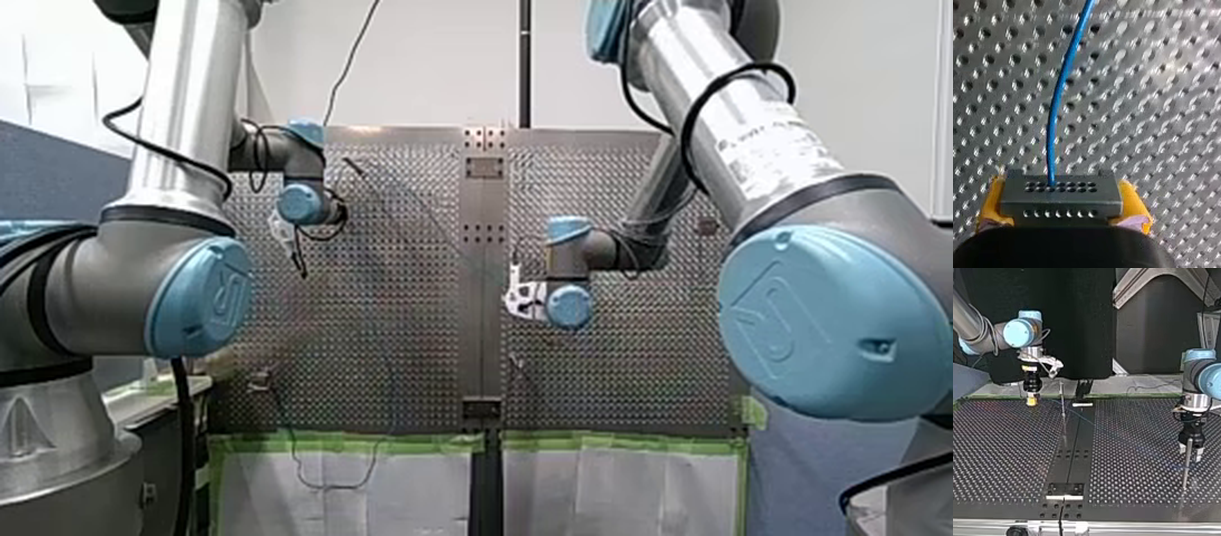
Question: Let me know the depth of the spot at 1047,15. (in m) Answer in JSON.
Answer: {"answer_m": 0.240}

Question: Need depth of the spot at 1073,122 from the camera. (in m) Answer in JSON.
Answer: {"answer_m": 0.279}

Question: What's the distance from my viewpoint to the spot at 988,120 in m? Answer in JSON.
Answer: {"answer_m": 0.274}

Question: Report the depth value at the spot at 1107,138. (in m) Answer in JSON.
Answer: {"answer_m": 0.289}

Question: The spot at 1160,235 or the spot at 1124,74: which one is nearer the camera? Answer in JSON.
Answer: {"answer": "spot at 1124,74"}

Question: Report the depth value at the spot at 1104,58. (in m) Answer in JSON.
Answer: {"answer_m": 0.257}

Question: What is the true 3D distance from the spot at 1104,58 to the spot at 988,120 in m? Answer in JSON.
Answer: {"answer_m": 0.106}

